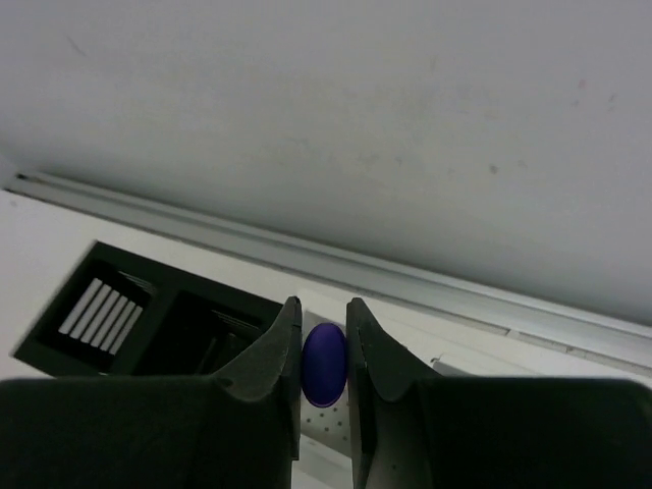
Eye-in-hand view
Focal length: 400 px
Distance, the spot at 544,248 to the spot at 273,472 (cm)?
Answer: 36.5
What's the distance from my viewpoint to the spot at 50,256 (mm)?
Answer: 512
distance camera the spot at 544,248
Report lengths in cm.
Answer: 36.6
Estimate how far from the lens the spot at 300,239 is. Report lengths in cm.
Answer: 50.9
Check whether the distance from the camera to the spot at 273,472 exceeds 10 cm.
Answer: No.
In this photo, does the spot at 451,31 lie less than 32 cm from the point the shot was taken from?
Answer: Yes.
